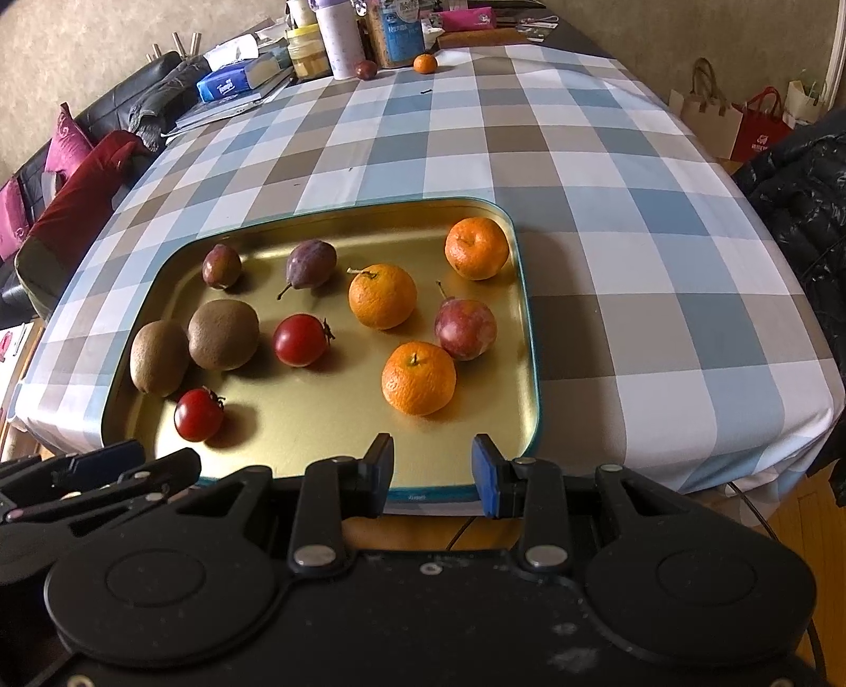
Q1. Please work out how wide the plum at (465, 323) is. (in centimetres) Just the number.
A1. 3.6

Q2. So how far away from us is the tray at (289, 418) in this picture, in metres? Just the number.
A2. 0.239

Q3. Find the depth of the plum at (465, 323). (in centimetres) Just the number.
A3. 21.9

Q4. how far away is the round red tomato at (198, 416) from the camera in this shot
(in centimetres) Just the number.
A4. 22.0

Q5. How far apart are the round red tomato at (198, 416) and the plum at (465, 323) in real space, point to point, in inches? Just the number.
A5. 7.1

